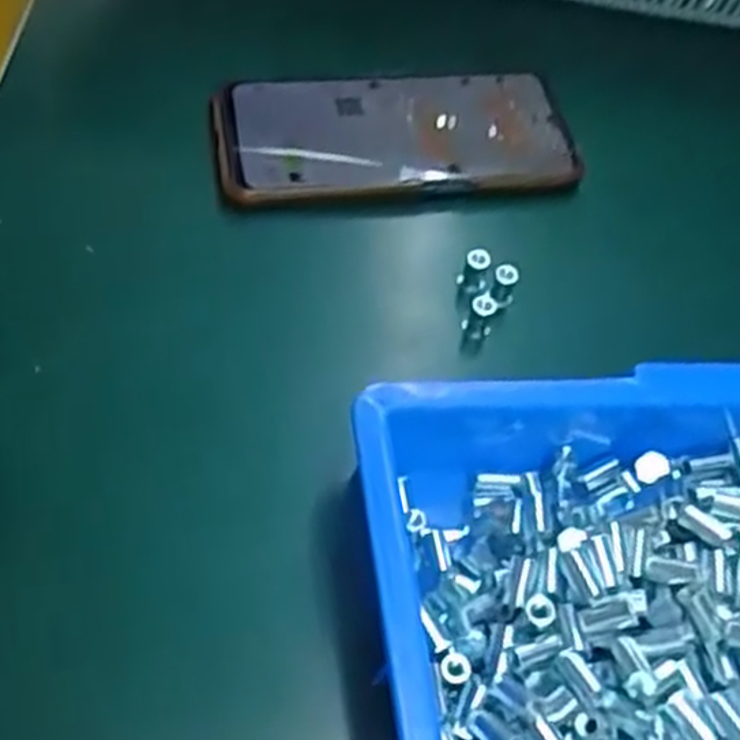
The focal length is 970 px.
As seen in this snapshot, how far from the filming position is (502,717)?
0.301 metres

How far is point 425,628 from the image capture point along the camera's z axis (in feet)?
1.034

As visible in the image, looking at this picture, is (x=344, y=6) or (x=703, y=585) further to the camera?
(x=344, y=6)

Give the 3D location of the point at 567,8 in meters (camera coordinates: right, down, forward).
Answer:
(0.104, -0.192, 0.530)

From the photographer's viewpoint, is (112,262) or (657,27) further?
(657,27)

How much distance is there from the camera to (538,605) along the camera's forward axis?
312 millimetres

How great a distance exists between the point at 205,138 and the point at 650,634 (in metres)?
0.284

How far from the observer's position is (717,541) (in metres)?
0.335

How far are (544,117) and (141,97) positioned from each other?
7.57 inches

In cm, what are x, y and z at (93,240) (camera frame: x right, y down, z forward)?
(-12.5, -5.8, 43.2)

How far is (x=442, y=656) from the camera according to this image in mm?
312

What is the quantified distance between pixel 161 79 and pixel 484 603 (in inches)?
11.65

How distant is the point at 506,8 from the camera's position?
507 millimetres

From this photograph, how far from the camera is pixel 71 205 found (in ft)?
1.426

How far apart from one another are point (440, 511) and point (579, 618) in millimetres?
68

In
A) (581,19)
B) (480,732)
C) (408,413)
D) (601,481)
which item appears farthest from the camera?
(581,19)

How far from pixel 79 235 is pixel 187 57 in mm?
110

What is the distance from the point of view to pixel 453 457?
35.8cm

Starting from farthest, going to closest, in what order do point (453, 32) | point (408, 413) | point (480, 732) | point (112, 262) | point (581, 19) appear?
point (581, 19), point (453, 32), point (112, 262), point (408, 413), point (480, 732)

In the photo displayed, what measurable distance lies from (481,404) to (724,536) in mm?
91

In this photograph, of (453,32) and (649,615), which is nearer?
(649,615)

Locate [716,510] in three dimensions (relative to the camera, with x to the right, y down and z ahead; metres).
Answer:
(0.117, 0.048, 0.343)

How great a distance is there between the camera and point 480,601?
327 millimetres
